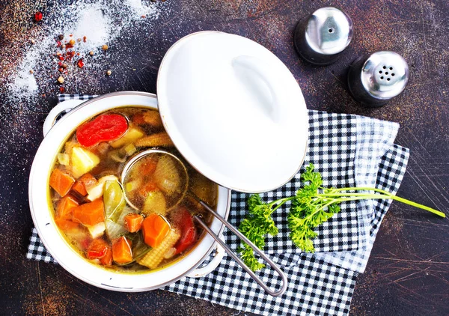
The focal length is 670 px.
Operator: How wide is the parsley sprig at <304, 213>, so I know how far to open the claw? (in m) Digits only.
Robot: 0.064
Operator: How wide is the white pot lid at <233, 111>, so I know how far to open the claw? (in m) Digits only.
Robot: 0.127
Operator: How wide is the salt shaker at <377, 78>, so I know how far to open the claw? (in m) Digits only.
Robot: 0.044
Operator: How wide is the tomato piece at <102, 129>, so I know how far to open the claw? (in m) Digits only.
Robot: 0.021
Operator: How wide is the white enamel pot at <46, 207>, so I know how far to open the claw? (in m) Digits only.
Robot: 0.165
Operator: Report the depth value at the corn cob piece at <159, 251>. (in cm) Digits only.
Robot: 55.7
